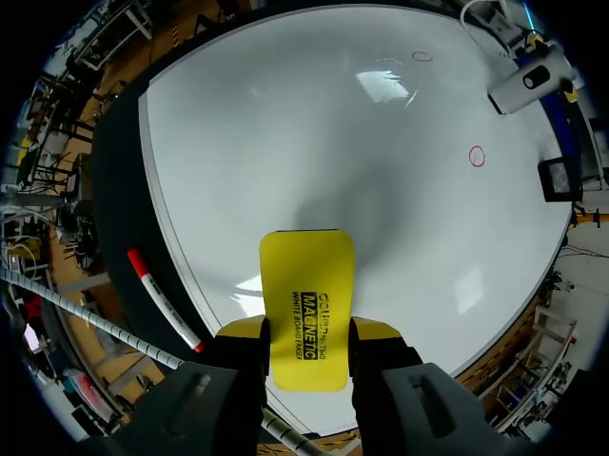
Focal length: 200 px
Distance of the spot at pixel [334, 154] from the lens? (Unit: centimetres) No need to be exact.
17 cm
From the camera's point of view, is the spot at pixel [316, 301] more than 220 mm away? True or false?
false
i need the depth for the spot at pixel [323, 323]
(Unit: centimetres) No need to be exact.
10 cm
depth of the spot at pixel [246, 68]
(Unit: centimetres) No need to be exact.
16 cm
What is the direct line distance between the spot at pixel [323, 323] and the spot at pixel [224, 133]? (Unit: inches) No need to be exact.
7 in
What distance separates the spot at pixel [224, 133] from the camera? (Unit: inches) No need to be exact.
6 in
